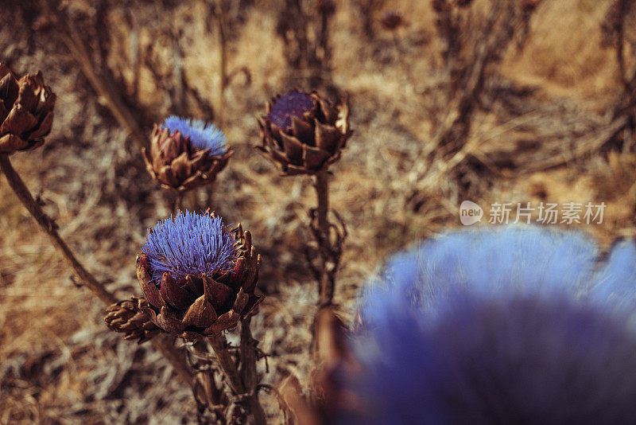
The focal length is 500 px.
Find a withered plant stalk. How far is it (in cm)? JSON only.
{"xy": [323, 239], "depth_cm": 60.5}
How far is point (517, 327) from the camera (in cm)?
30.0
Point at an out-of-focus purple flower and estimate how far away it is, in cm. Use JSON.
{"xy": [304, 132], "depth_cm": 52.4}
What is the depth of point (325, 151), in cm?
52.0
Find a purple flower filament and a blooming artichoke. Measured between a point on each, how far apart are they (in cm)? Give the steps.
Purple flower filament: at (189, 247), depth ≈ 39.2 cm
Blooming artichoke: at (197, 275), depth ≈ 38.5 cm
Gap in the image plane ≈ 2.3 cm
Depth gap = 39.2 - 38.5 = 0.7 cm
Straight-line distance = √(gap in the image plane² + depth gap²) = √(2.3² + 0.7²) = 2.4 cm
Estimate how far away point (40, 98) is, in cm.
46.6
